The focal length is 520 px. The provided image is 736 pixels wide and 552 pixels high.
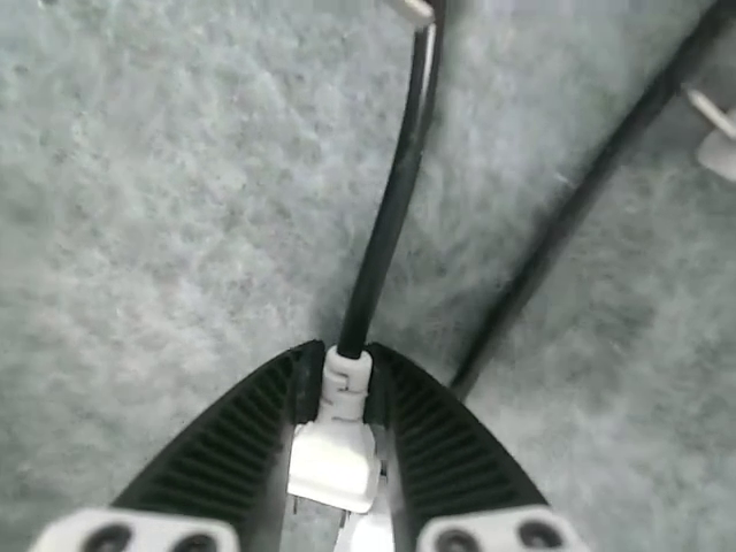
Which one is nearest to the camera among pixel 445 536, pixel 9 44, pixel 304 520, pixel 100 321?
pixel 445 536

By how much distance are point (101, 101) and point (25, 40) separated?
17mm

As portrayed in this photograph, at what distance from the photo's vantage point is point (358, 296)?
0.110 m

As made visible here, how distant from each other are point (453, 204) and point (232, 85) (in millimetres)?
49

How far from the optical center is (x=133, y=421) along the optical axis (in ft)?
0.428

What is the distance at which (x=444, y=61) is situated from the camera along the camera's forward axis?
0.098 m

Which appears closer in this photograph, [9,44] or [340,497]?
[9,44]

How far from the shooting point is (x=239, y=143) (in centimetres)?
10.4

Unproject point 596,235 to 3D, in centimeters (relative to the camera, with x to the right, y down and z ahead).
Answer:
(4.6, -0.9, 11.0)

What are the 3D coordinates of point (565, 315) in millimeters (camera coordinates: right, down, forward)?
(42, 9, 117)

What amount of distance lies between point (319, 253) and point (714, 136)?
82 mm

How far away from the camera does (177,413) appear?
129 millimetres

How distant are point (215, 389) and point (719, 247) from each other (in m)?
0.118

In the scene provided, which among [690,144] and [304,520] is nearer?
[690,144]

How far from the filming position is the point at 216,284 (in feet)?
0.380

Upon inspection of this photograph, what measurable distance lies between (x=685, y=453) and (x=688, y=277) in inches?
1.93

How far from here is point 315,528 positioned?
0.468 feet

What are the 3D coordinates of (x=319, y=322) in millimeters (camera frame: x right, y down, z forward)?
(-14, 11, 119)

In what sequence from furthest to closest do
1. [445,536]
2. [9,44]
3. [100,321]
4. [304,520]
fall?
[304,520], [100,321], [9,44], [445,536]

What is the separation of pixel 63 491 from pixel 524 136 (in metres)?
0.147

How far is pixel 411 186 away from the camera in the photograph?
102 mm

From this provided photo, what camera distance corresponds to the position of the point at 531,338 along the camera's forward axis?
0.393ft

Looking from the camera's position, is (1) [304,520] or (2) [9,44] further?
(1) [304,520]
